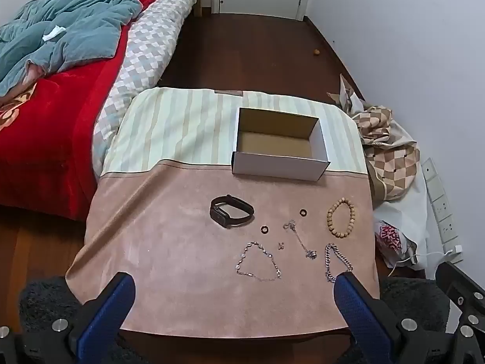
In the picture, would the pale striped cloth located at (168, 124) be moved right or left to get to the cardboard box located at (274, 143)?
Right
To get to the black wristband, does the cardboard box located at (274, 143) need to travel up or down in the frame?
Down
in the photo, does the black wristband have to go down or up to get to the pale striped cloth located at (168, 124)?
Up
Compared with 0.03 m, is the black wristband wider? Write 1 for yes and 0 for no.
1
